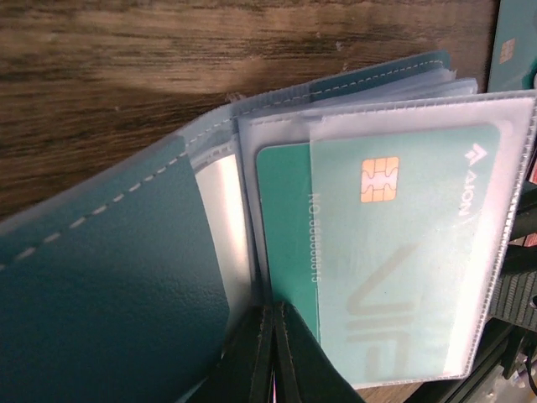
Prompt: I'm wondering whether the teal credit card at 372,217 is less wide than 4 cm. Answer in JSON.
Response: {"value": false}

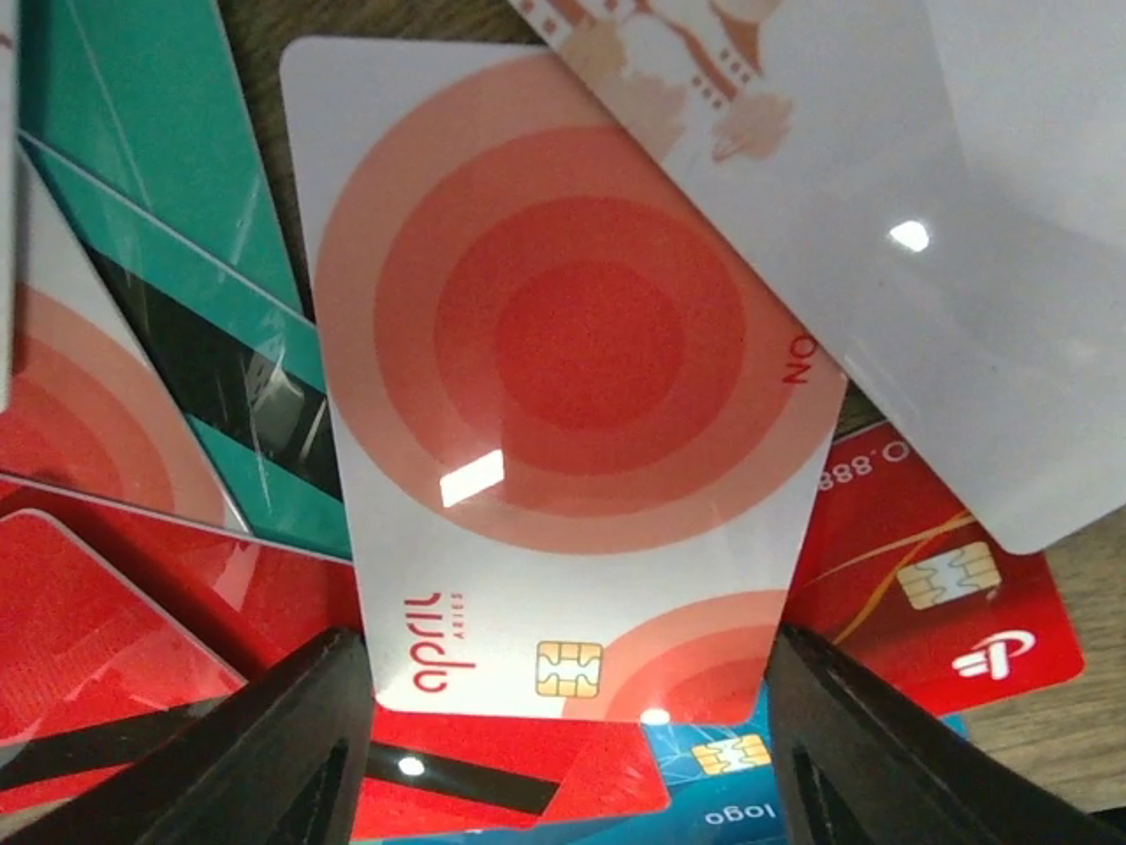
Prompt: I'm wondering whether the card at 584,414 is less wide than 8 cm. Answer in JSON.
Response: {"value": true}

